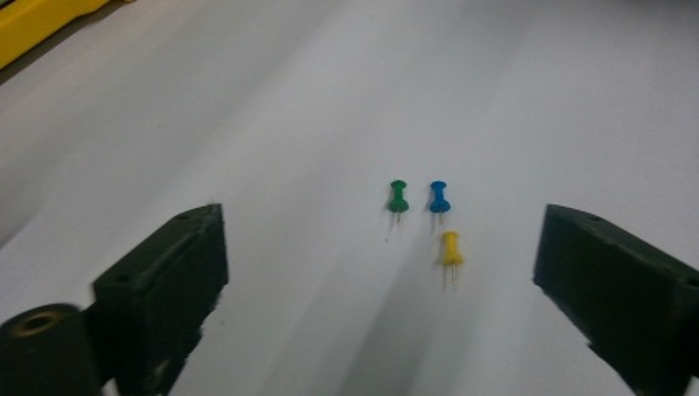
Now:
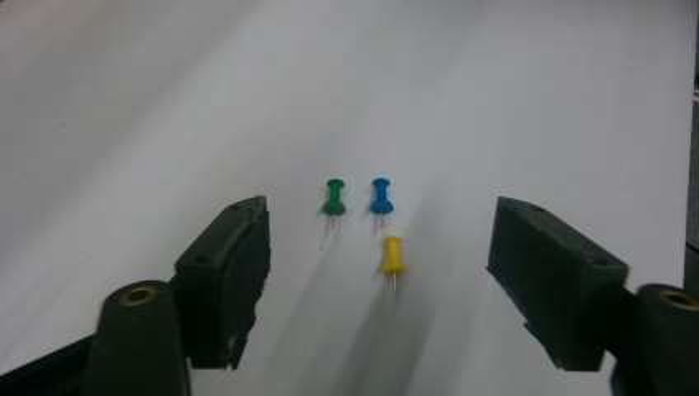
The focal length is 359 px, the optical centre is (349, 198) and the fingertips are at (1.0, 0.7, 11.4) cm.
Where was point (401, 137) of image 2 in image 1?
[455, 146]
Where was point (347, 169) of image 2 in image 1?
[407, 171]
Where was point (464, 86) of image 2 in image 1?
[509, 102]
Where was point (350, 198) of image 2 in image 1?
[411, 197]
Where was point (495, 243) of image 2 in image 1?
[543, 253]
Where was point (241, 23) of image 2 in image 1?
[308, 43]
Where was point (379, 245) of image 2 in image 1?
[438, 239]
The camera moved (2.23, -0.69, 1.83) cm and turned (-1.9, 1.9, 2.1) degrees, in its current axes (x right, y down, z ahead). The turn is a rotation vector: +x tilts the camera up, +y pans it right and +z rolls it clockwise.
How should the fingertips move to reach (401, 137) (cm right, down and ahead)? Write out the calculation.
Same point in image 1: (455, 146)
Lens distortion: small
Without the rotation = (455, 146) rotated by (1.9, -1.9, -2.1) degrees = (441, 131)
Shift in x = 441 - 401 = 40 px
Pixels from centre = 441 - 349 = 92 px
Depth = (focal length * move right - pixels from centre * move ahead) / shift = (359 * 2.23 - 92 * 1.83) / 40 = (800.57 - 168.36) / 40 = 632.21 / 40 = 15.8 cm
Right of the camera = (x - centre x) * depth / focal length = (401 - 349) * 15.8 / 359 = 2.3 cm
Down from the camera = (y - centre y) * depth / focal length = (137 - 198) * 15.8 / 359 = -2.7 cm
From the fingertips = (right, down, depth) - fingertips = (2.3, -2.7, 15.8) - (1.0, 0.7, 11.4) = (1.3, -3.4, 4.4) cm
Would the fingertips close on that exact spot? no
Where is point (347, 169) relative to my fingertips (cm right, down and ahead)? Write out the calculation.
Same point in image 1: (407, 171)
Lens distortion: small
Without the rotation = (407, 171) rotated by (1.9, -1.9, -2.1) degrees = (394, 157)
Shift in x = 394 - 347 = 47 px
Pixels from centre = 394 - 349 = 45 px
Depth = (focal length * move right - pixels from centre * move ahead) / shift = (359 * 2.23 - 45 * 1.83) / 47 = (800.57 - 82.35) / 47 = 718.22 / 47 = 15.3 cm
Right of the camera = (x - centre x) * depth / focal length = (347 - 349) * 15.3 / 359 = -0.1 cm
Down from the camera = (y - centre y) * depth / focal length = (169 - 198) * 15.3 / 359 = -1.2 cm
From the fingertips = (right, down, depth) - fingertips = (-0.1, -1.2, 15.3) - (1.0, 0.7, 11.4) = (-1.1, -1.9, 3.9) cm
Would the fingertips close on that exact spot? no
